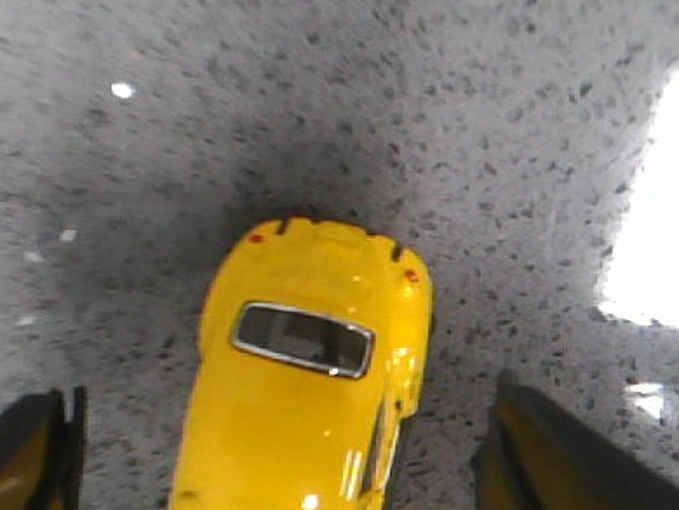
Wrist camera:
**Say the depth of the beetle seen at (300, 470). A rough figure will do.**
about 15 centimetres

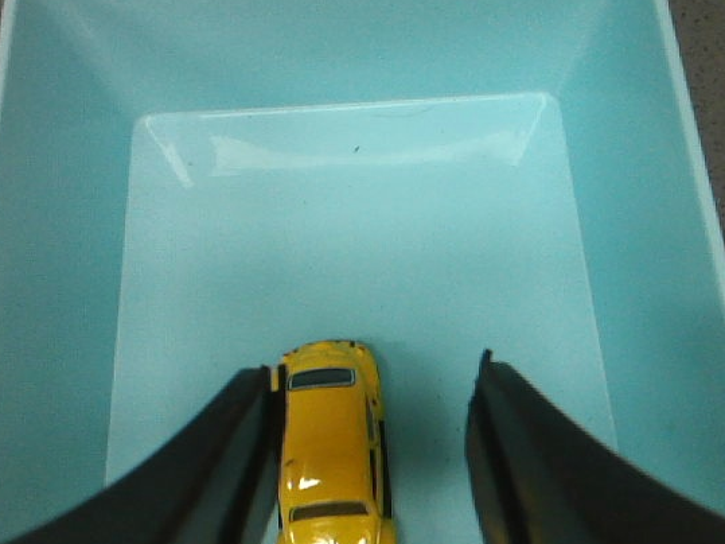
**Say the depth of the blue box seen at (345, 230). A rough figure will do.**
about 32 centimetres

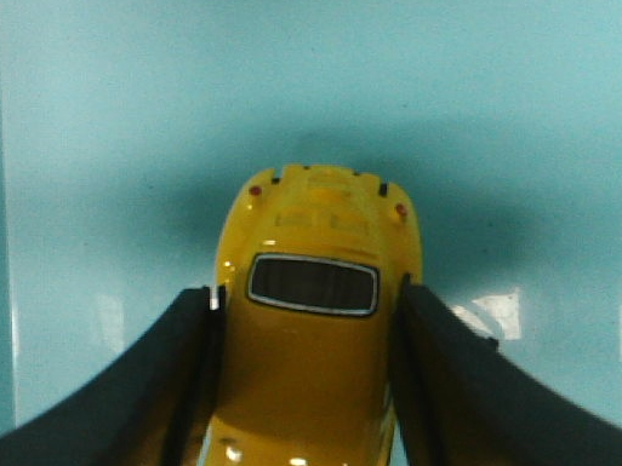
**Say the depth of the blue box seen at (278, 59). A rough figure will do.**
about 17 centimetres

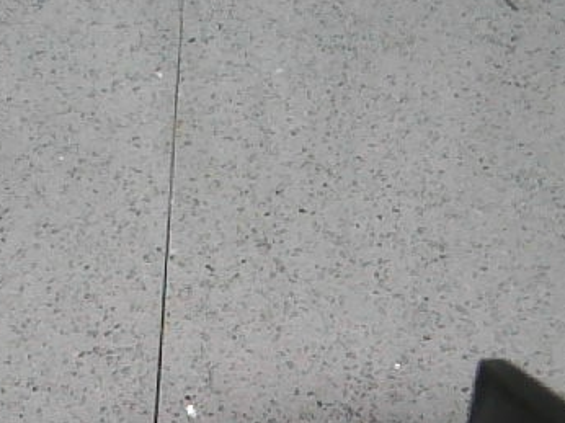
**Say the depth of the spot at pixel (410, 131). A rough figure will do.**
about 39 centimetres

